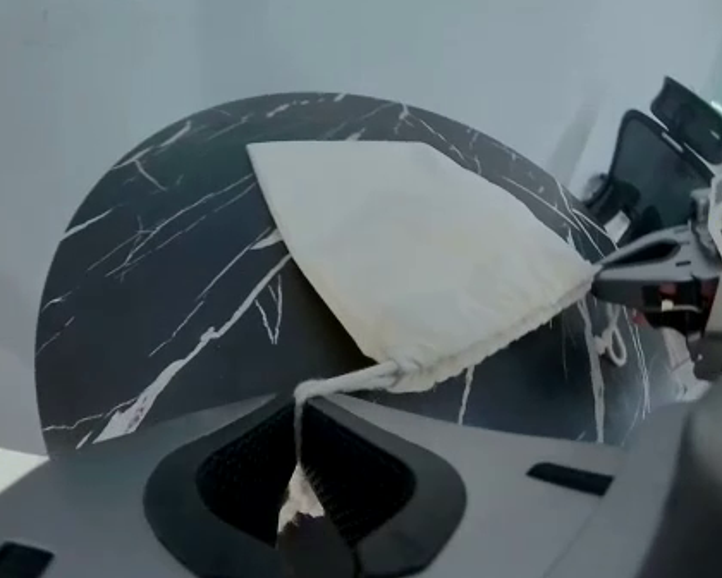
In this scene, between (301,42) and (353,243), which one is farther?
(301,42)

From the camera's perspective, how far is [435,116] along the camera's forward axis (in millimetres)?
521

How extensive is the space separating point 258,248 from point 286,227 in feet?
0.10

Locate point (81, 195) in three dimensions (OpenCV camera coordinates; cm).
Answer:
(-30.1, -10.0, 16.7)

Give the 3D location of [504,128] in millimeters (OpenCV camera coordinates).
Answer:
(578, -586, 867)

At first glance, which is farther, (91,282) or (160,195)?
(160,195)

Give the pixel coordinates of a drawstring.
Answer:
(348, 382)

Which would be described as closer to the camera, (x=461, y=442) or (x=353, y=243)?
(x=461, y=442)

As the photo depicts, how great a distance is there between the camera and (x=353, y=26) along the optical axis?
553mm

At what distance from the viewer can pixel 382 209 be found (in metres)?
0.23

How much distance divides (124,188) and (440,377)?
1.054ft

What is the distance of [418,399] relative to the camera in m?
0.15

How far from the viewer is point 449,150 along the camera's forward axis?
1.315ft

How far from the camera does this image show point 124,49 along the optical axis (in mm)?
209

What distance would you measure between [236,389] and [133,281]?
0.353ft

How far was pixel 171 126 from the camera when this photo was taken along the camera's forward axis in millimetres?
259

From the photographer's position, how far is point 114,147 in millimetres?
222

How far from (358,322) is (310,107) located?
1.345 feet
